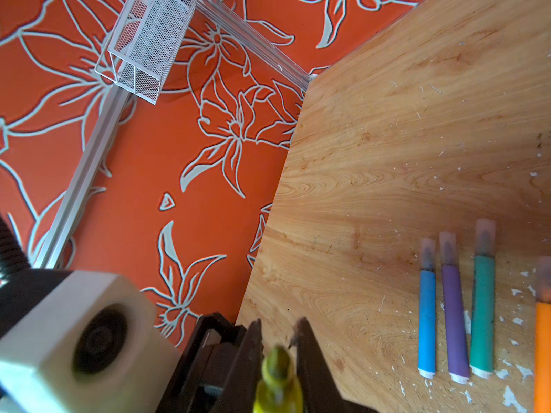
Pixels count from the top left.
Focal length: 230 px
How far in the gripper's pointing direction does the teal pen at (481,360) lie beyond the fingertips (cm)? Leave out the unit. 5.8
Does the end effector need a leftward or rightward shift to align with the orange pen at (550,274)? right
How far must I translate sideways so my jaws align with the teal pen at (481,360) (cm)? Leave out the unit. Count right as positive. 17.8
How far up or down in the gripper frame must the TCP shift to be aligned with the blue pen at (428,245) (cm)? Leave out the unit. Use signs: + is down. 8.2
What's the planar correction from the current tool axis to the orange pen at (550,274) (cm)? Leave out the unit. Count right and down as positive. (21.9, 4.6)
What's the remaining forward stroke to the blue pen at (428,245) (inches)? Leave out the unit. 6.2
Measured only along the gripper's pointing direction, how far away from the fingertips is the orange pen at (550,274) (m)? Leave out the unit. 0.077
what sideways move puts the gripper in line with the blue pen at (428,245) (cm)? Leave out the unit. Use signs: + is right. 18.0
